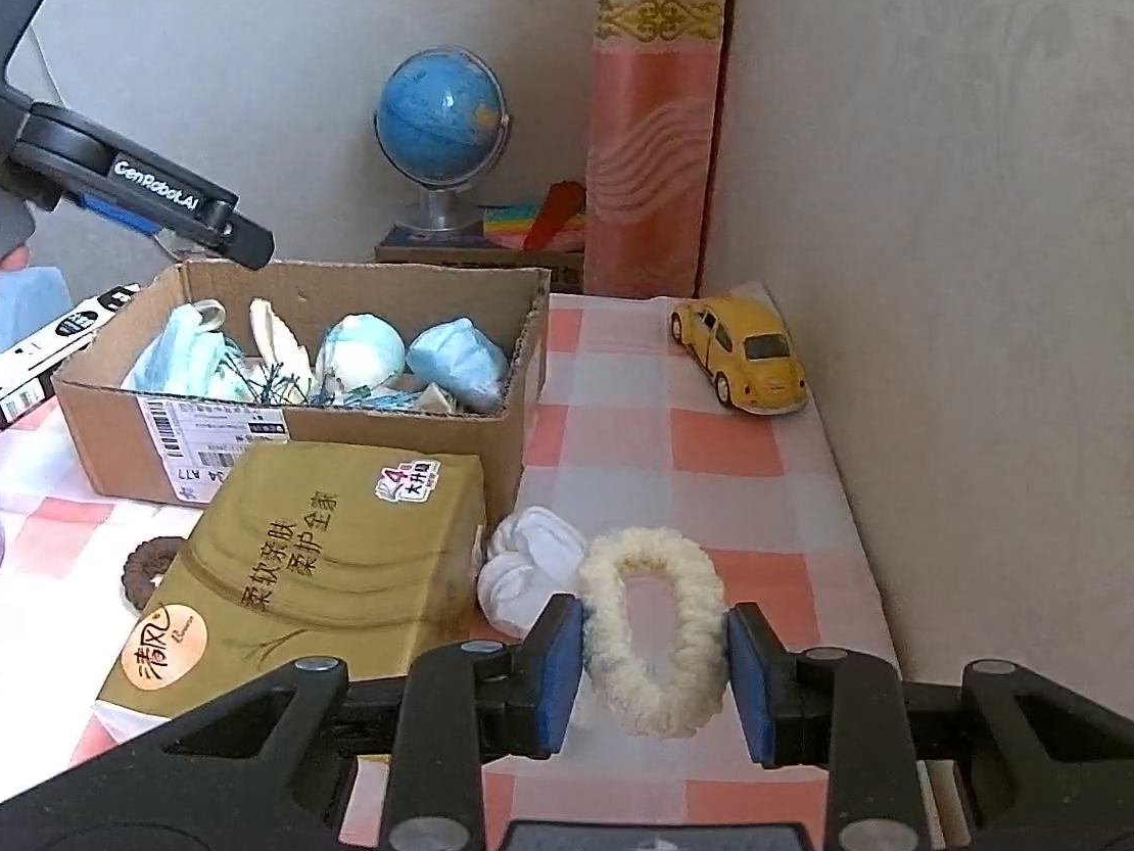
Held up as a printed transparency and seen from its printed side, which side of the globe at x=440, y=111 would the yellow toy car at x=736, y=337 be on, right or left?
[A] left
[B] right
B
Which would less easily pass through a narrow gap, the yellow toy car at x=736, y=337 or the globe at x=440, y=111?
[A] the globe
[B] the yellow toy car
A
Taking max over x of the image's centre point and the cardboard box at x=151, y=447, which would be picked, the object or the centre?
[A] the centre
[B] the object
A
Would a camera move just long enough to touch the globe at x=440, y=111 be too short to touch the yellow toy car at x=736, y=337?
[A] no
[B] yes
A
